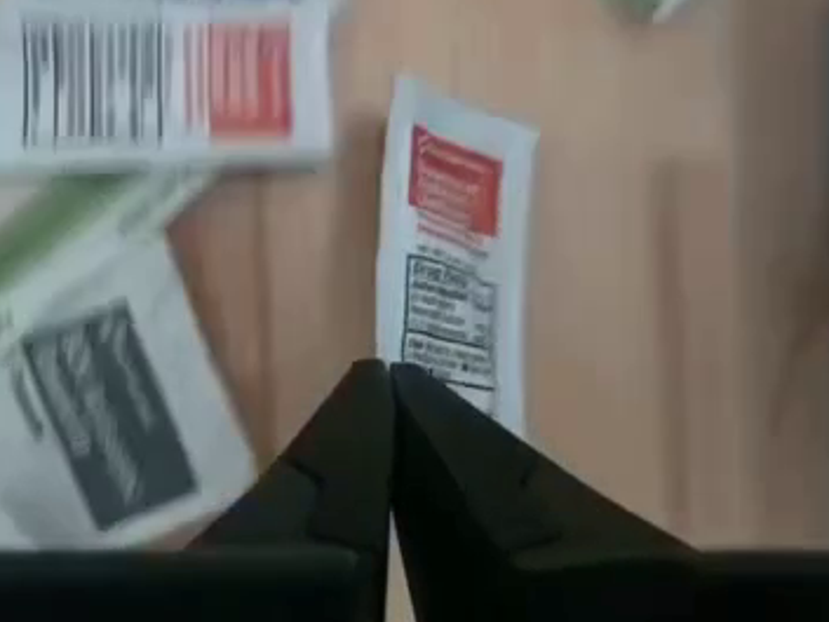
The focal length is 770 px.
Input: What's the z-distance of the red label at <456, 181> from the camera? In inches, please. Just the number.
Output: 5.8
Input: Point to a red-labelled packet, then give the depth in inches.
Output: <437, 346>, 5.7 inches
